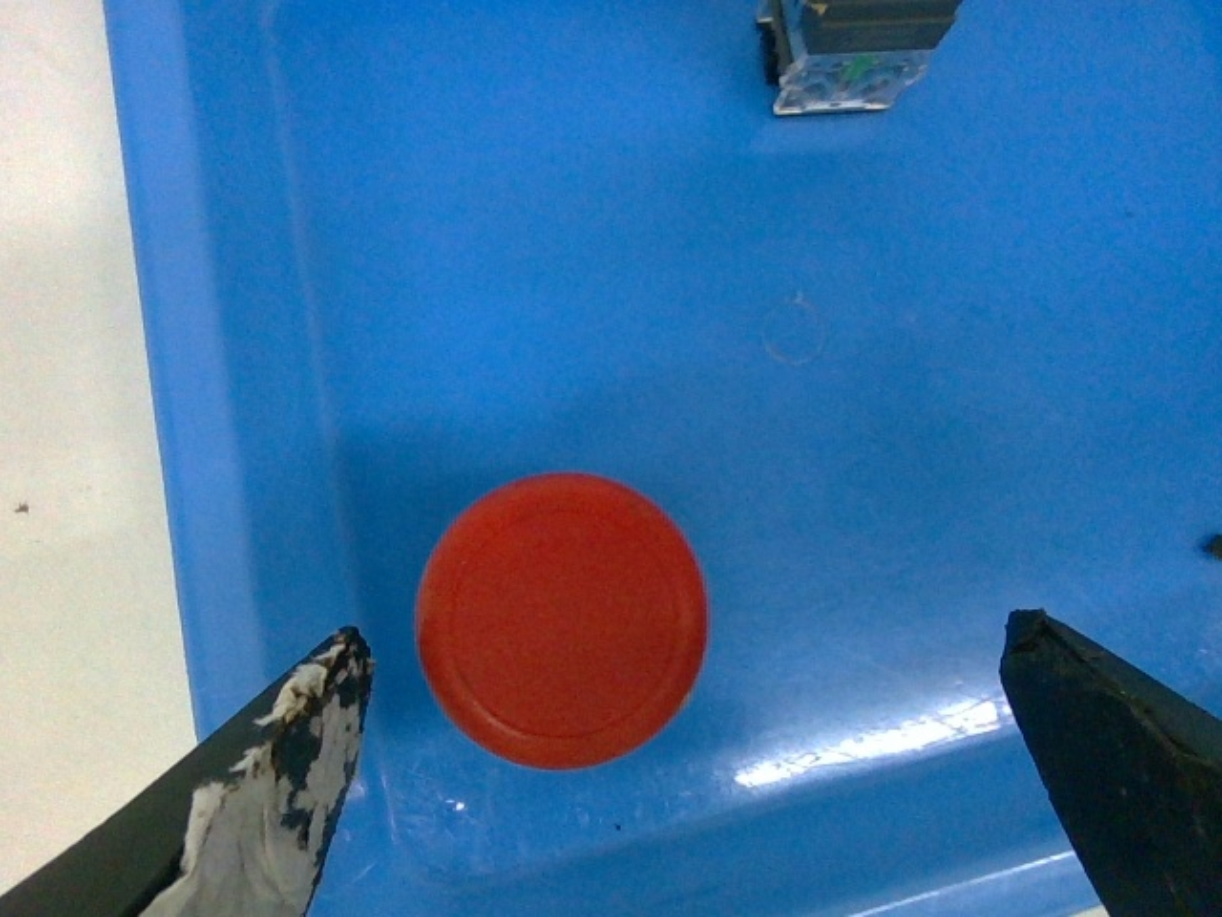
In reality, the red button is 4 cm wide.
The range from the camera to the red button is 10 cm.
